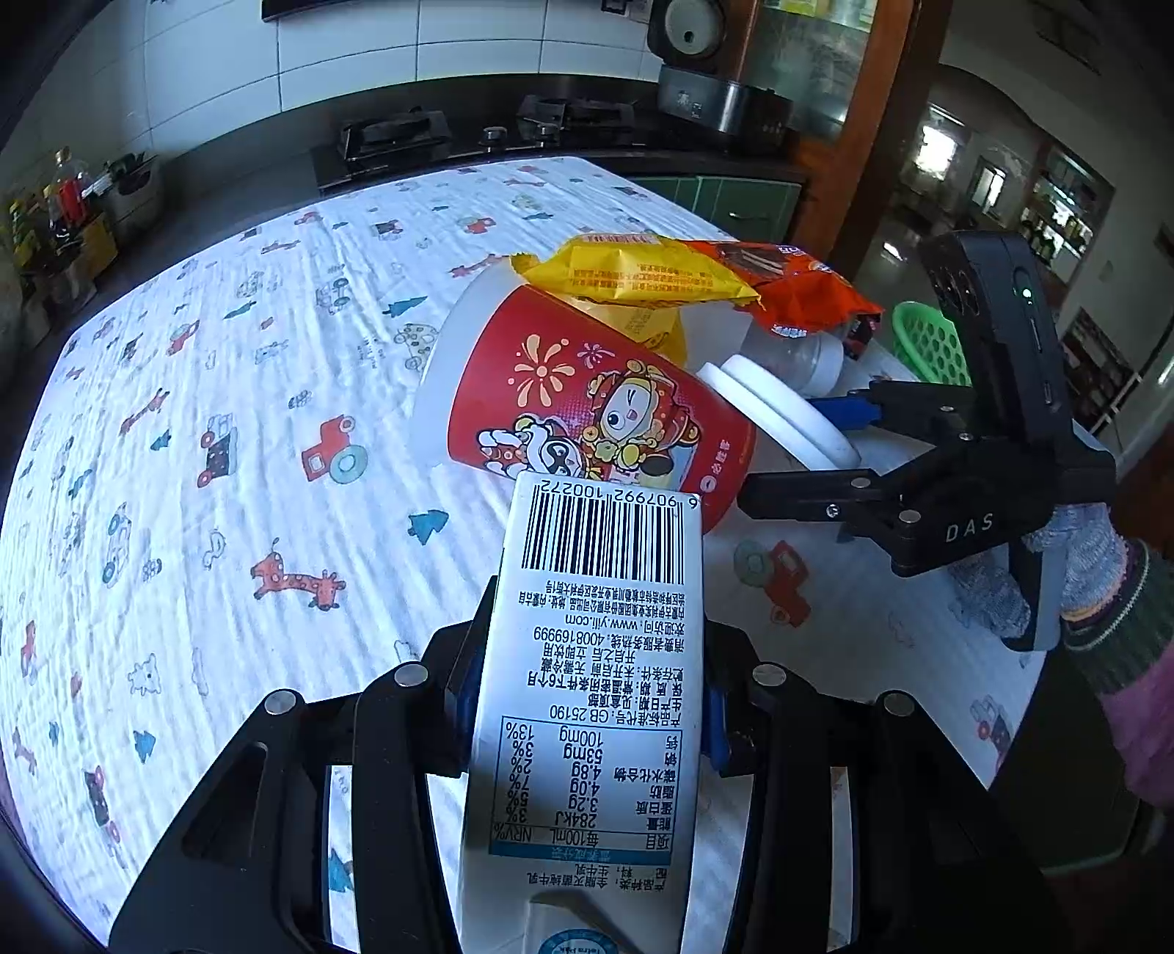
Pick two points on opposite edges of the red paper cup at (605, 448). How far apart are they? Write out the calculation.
Real span ≈ 11.8 cm
Edge pixels: (435, 344), (719, 519)
Apparent span = sqrt((719 - 435)^2 + (519 - 344)^2) = 334 px
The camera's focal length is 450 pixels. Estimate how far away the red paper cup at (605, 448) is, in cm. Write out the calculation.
Distance = focal length * real span / apparent span = 450 * 11.8 / 334 = 15.9 cm
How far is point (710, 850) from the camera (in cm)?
11.7
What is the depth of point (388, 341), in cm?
25.3
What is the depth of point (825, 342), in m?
0.227
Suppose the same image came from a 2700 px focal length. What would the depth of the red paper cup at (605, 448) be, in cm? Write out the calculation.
Distance = focal length * real span / apparent span = 2700 * 11.8 / 334 = 95.4 cm
